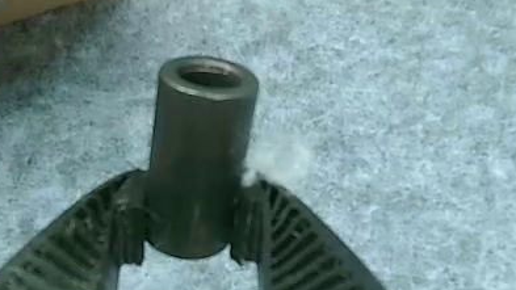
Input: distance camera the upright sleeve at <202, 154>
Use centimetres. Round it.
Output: Looks like 11 cm.
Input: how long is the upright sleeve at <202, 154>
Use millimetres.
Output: It's about 42 mm long.
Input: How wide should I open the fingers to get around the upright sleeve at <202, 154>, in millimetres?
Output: 19 mm or so.
